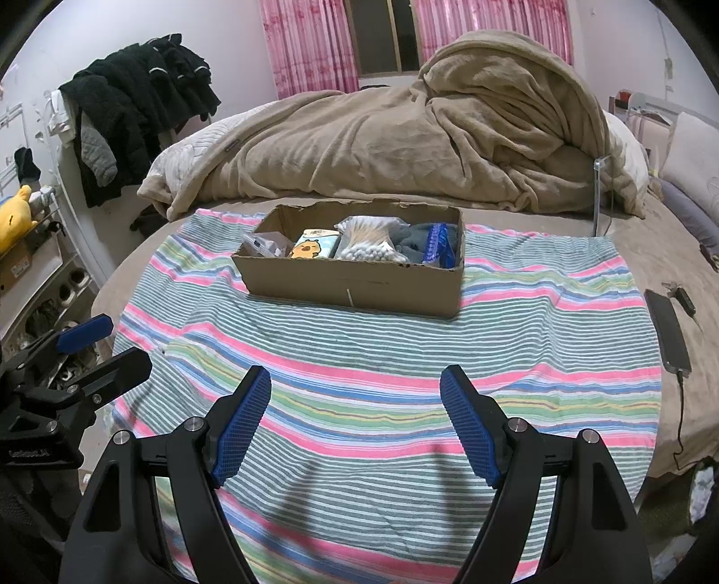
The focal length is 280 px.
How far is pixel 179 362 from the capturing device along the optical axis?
240 mm

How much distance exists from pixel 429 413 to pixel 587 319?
22.3cm

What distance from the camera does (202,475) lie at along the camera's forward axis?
53 mm

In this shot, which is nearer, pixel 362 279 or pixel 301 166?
pixel 362 279

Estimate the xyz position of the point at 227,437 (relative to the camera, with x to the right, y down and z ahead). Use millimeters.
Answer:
(-40, 45, 71)

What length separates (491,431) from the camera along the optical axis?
0.071 meters

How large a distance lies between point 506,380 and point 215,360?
0.286 meters

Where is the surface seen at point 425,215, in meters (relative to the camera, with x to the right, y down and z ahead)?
(0.087, -0.097, 0.326)

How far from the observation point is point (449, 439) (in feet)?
0.537

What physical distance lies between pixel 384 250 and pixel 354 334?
0.086 m

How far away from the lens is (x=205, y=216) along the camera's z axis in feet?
1.567

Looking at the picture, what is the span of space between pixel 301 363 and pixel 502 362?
0.635 ft

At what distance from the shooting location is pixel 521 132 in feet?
1.318

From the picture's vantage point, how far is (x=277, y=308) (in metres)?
0.311

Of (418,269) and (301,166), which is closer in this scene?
(418,269)

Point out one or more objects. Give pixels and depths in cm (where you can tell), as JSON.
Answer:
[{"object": "shallow cardboard box", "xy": [354, 285], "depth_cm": 27.7}, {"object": "heaped tan blanket", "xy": [404, 134], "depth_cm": 49.2}, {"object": "cable", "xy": [681, 408]}, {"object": "cartoon animal", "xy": [312, 245], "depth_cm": 29.8}, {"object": "striped cloth", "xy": [386, 351], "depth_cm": 25.6}]

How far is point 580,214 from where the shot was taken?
470mm

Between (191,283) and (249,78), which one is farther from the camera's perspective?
(249,78)
